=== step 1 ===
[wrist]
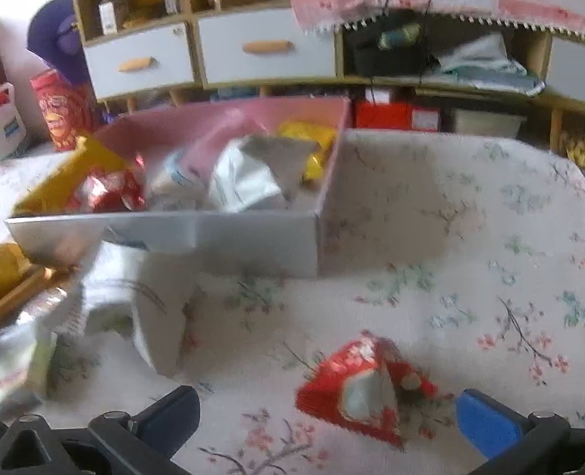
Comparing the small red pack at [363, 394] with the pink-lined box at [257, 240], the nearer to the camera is the small red pack.
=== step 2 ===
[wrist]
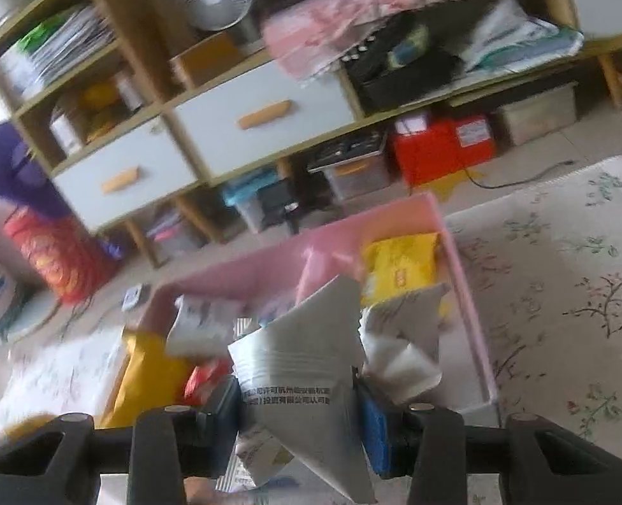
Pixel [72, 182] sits 42.1 inches from the camera.
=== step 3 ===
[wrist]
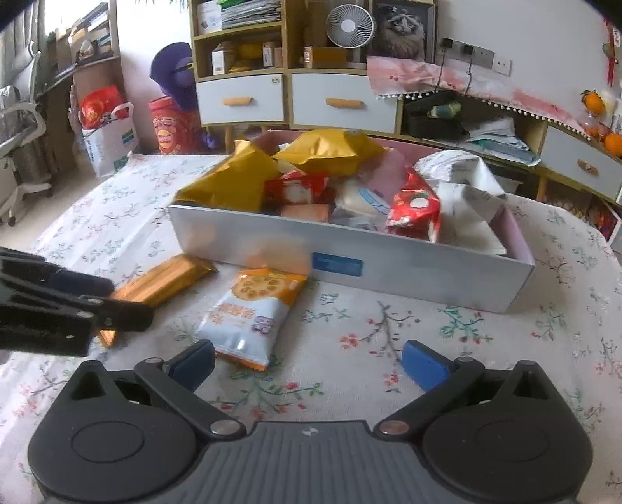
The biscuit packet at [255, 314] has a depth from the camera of 6.2 inches.
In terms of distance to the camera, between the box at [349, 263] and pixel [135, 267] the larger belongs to pixel [135, 267].
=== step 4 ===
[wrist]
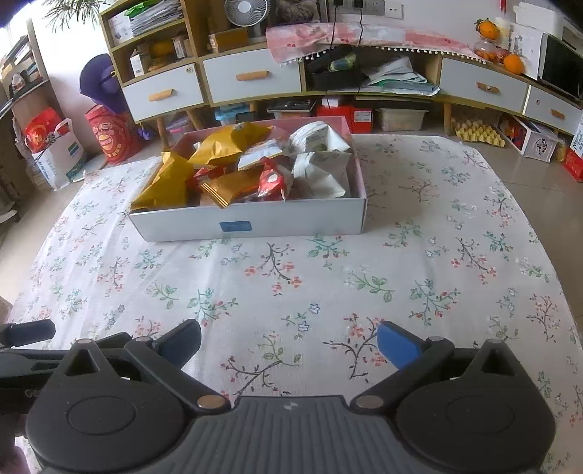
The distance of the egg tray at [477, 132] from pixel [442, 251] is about 45.1 inches.
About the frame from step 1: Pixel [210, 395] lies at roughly 6.8 inches from the camera.
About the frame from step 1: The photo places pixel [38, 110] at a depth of 54.3 inches.
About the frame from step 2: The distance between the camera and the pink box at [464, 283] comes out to 9.8 inches.
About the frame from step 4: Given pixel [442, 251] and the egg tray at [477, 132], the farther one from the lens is the egg tray at [477, 132].
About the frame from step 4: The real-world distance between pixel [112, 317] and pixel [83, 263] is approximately 4.8 inches.
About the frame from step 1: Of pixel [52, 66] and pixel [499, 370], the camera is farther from pixel [52, 66].
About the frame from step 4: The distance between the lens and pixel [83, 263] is 11.4 inches.
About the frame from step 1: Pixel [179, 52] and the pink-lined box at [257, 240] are 37.9 inches apart.
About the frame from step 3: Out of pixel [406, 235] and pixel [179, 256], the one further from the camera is pixel [179, 256].
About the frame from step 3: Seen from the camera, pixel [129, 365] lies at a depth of 5.7 inches.
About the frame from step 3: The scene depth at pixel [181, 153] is 45.3 inches.
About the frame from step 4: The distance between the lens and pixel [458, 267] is 8.8 inches.
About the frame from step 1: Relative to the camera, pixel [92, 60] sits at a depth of 39.8 inches.
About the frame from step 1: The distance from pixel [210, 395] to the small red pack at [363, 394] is 3.1 inches.
